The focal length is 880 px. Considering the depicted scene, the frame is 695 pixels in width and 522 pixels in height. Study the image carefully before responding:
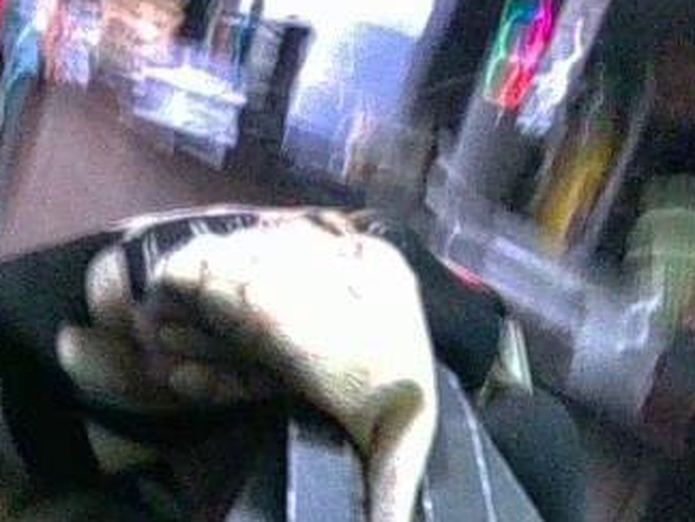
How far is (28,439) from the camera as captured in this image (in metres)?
0.116

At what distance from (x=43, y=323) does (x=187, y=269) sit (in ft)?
0.090

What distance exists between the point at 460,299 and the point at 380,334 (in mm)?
29

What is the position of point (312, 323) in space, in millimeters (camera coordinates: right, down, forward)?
(-4, 6, 86)

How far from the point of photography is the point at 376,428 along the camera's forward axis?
0.082 m

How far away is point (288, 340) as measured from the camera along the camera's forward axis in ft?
0.277

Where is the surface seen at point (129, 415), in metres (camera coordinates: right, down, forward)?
(-0.027, 0.019, 0.105)

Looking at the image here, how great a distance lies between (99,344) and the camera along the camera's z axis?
0.348 ft

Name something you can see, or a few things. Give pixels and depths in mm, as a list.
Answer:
- shirt (198, 331): 95 mm

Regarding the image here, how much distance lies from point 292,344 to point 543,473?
38 mm

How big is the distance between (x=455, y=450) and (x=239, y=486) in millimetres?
22

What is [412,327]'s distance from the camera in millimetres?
90

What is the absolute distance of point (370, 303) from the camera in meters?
0.090

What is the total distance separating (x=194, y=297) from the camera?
0.092 metres

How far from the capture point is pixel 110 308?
10.6cm
